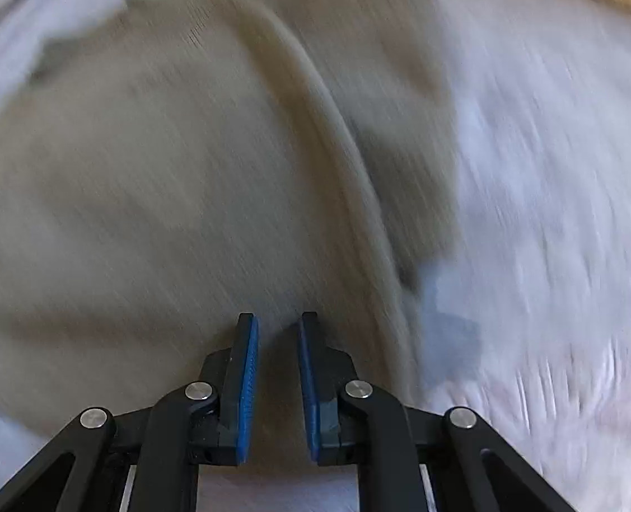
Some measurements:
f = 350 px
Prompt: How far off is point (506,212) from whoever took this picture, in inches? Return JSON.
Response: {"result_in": 5.1}

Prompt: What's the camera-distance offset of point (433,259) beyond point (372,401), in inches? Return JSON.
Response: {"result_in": 2.1}

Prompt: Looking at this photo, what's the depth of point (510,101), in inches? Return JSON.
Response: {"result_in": 5.2}

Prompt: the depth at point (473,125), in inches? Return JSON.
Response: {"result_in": 5.2}

